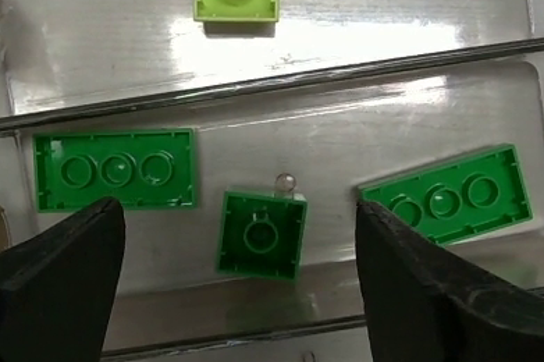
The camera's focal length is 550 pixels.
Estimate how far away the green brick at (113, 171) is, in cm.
22.0
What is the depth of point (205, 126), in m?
0.230
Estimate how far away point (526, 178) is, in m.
0.232
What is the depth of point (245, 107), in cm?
22.9
